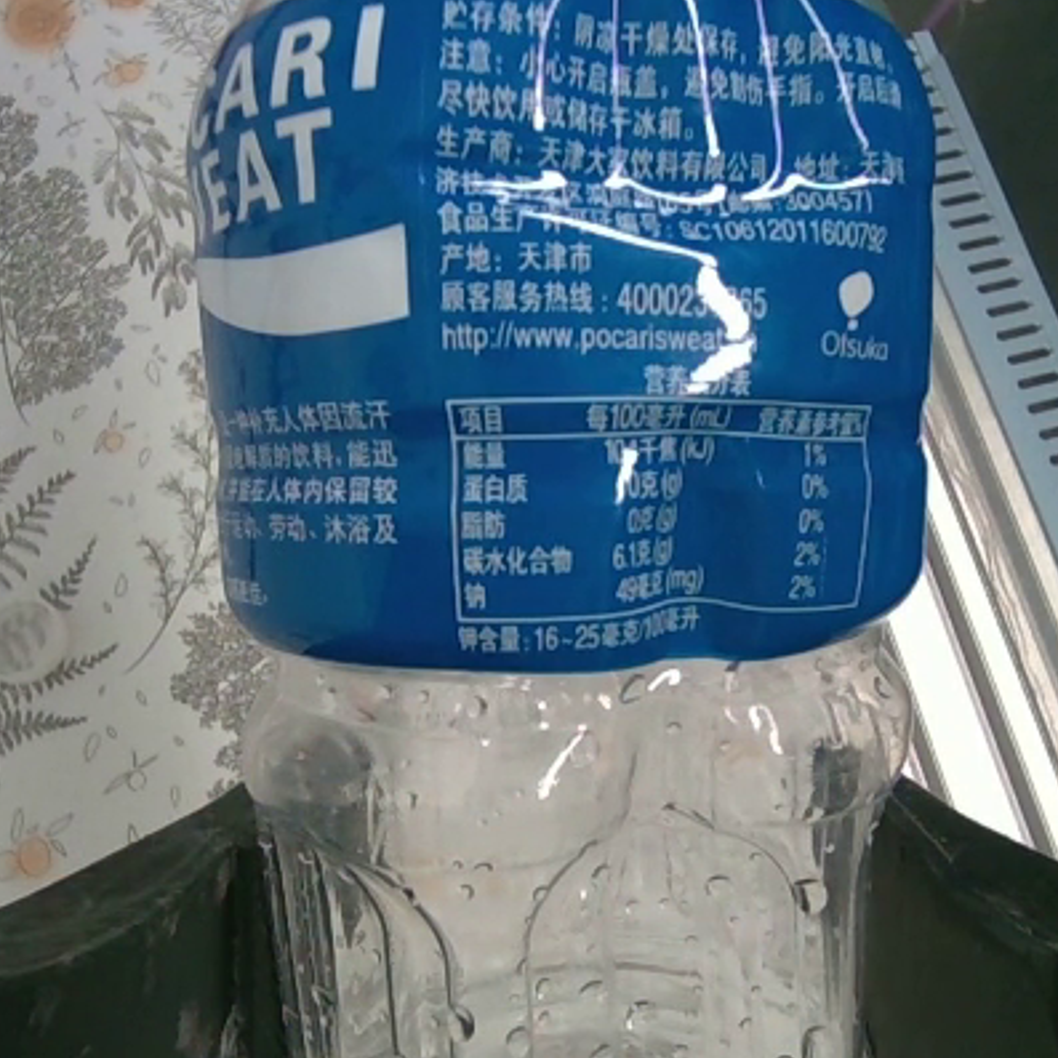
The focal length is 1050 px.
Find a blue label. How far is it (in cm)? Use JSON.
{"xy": [566, 257], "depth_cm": 6.6}
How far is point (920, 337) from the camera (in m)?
0.079
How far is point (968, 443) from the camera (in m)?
0.403
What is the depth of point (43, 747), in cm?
36.6
